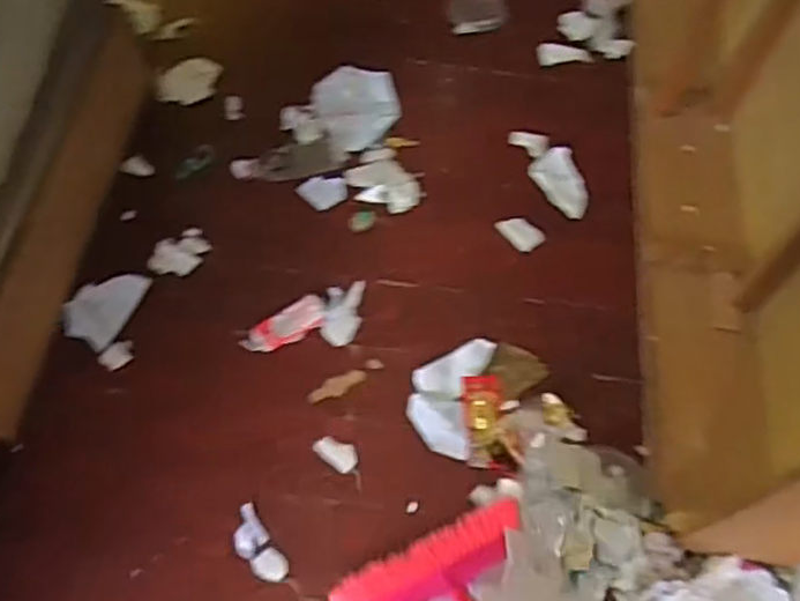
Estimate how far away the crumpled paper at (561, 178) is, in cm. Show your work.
Endpoints: (538, 156), (583, 217)
Actual span: about 16.6 cm
Apparent span = sqrt((583 - 538)^2 + (217 - 156)^2) = 76 px
Focal length: about 780 px
Depth = focal length * actual span / apparent span = 780 * 16.6 / 76 = 170.4 cm
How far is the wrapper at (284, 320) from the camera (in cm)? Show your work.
Endpoints: (245, 349), (324, 302)
Actual span: about 17.8 cm
Apparent span = sqrt((324 - 245)^2 + (349 - 302)^2) = 92 px
Depth = focal length * actual span / apparent span = 780 * 17.8 / 92 = 150.9 cm
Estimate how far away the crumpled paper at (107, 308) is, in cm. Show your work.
Endpoints: (145, 275), (93, 351)
Actual span: about 17.7 cm
Apparent span = sqrt((145 - 93)^2 + (351 - 275)^2) = 92 px
Depth = focal length * actual span / apparent span = 780 * 17.7 / 92 = 150.1 cm
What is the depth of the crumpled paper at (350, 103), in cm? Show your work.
Endpoints: (310, 106), (400, 106)
Actual span: about 20.7 cm
Apparent span = 400 - 310 = 90 px
Depth = focal length * actual span / apparent span = 780 * 20.7 / 90 = 179.4 cm
